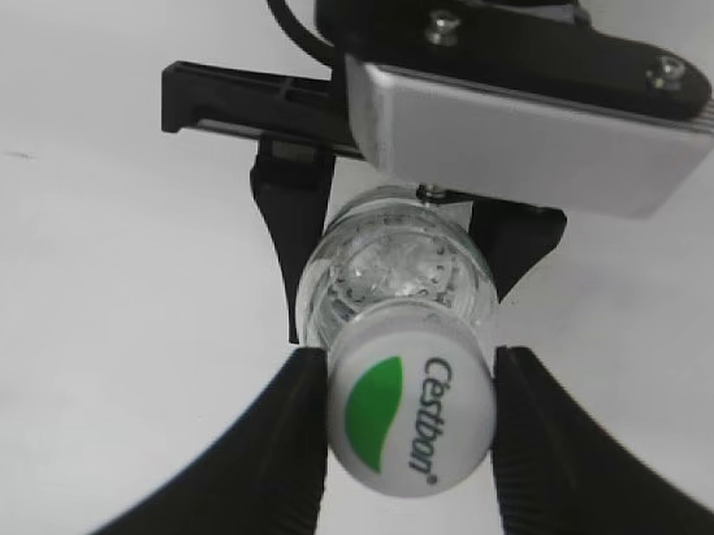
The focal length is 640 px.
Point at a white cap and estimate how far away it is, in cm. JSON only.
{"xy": [411, 415], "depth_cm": 10.9}
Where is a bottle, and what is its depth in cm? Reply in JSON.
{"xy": [397, 309], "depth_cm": 12.0}
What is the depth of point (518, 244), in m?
0.20
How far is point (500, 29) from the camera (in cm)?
12.4
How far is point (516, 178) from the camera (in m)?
0.13
